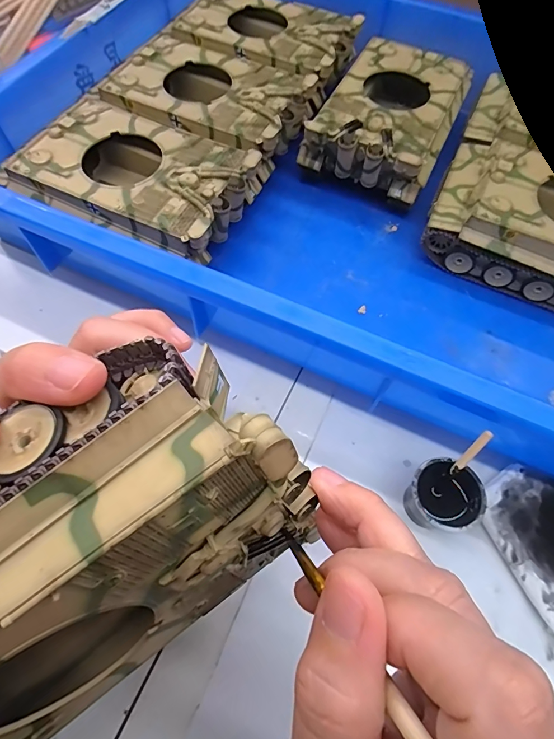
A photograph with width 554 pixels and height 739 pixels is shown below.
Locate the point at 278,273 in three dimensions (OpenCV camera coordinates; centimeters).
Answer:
(0.1, -7.2, 31.0)

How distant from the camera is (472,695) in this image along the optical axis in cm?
7.5

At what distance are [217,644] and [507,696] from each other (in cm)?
17.7

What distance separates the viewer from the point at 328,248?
1.072 ft

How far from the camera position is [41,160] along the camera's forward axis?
284 mm

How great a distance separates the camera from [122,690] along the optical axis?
202 millimetres

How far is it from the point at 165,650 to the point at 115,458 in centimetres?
16.6

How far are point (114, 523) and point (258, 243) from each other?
266mm

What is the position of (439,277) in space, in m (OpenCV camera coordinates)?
(0.125, -0.071, 0.318)

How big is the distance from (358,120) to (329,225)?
0.254ft

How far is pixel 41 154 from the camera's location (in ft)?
0.937

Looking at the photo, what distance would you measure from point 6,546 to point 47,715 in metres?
0.081

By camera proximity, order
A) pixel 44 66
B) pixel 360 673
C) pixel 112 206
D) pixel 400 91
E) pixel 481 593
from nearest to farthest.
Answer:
pixel 360 673 → pixel 481 593 → pixel 112 206 → pixel 44 66 → pixel 400 91

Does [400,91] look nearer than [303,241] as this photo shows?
No

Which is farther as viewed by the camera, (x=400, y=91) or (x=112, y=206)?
(x=400, y=91)

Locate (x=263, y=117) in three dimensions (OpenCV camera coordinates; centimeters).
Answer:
(-1.0, -19.1, 31.3)

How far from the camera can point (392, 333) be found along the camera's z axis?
0.296 metres

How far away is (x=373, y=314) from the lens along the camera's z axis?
30.1 centimetres

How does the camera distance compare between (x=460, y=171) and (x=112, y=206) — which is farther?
(x=460, y=171)

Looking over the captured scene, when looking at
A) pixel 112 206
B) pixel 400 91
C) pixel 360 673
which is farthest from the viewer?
pixel 400 91

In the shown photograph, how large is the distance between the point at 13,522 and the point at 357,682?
0.084 meters

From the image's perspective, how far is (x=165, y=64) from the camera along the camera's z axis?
1.134 ft

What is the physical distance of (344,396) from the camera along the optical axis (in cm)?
27.7
